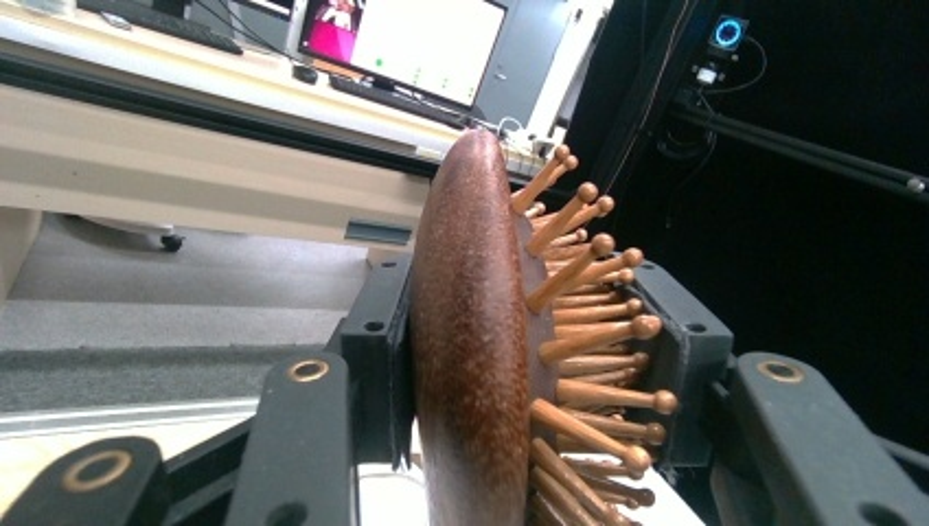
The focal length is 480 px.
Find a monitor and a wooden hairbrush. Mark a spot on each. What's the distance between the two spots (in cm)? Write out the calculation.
Monitor: at (415, 42), depth ≈ 154.7 cm
Wooden hairbrush: at (544, 378), depth ≈ 8.3 cm
Offset in the image plane ≈ 76.0 cm
Depth offset = 154.7 - 8.3 = 146.4 cm
Total distance = √(offset in the image plane² + depth offset²) = √(76.0² + 146.4²) = 165.0 cm
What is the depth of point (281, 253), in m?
1.907
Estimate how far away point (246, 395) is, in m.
1.214
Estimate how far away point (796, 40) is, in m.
1.084
